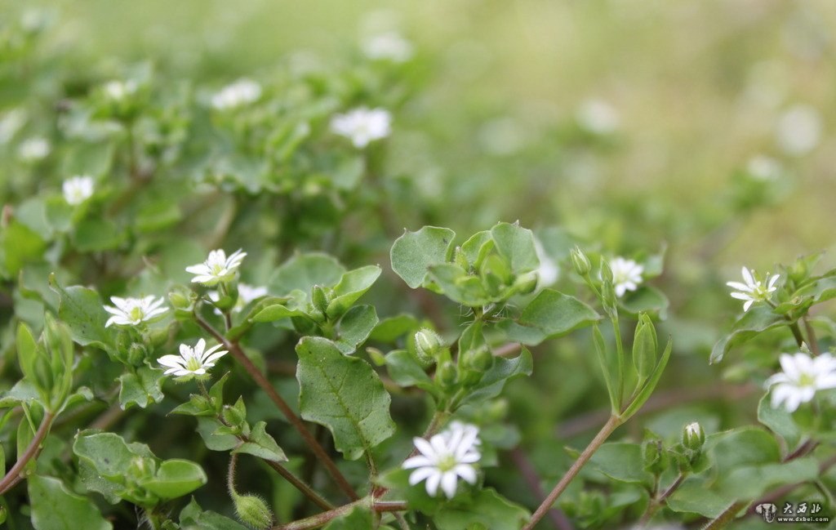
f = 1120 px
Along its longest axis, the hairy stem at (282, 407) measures 3.1 cm.
